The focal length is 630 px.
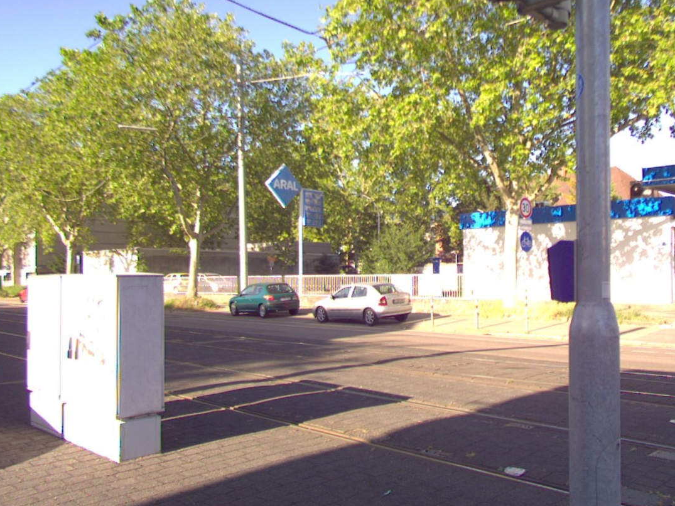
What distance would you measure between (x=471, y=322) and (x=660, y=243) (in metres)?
7.78

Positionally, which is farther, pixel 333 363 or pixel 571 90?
pixel 333 363

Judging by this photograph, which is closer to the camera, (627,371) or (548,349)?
(627,371)

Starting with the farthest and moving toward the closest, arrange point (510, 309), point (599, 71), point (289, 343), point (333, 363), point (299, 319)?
point (299, 319) > point (510, 309) > point (289, 343) > point (333, 363) > point (599, 71)

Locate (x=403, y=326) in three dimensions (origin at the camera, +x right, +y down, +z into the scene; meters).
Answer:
(2.25, 2.40, 20.95)

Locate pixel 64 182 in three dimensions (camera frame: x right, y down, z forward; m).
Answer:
(-16.43, -4.15, 41.20)

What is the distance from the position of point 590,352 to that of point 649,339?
141 inches

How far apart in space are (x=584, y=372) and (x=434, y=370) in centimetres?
218

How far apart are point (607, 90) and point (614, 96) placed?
69 millimetres

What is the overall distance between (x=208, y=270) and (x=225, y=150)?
18.6m

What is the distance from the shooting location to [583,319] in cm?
1831

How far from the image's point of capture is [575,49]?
1.78 metres

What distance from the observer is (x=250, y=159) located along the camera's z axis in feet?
111

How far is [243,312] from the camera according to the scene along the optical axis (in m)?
27.6

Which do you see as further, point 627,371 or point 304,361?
point 304,361

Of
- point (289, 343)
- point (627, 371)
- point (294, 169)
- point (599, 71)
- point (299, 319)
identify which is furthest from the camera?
point (294, 169)

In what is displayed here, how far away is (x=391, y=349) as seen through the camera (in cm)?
1188

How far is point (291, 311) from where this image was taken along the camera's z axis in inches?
1068

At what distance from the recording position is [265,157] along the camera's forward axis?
3253cm

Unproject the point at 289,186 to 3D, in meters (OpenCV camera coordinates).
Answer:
(-2.26, -3.19, 31.67)

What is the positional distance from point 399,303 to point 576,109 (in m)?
19.7

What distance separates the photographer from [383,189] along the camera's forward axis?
55.0m

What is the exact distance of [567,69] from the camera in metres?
1.79
